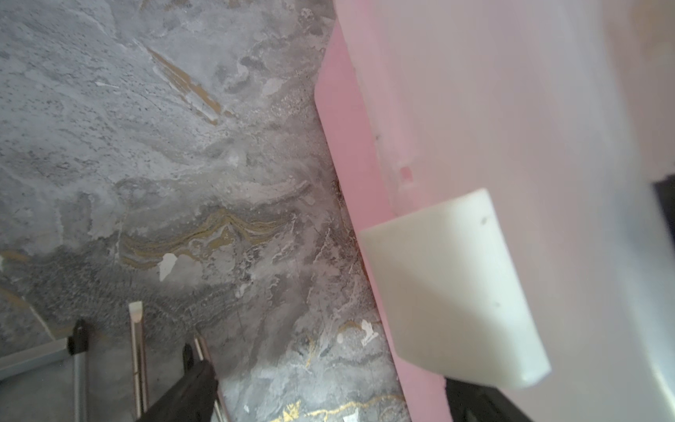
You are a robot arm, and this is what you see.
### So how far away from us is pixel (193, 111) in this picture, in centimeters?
15.1 cm

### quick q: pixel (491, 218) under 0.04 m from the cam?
no

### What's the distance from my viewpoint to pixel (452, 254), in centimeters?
6.8 cm

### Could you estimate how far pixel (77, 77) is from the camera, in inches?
5.2 in

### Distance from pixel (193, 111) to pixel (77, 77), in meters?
0.054 m

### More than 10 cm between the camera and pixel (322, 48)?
yes

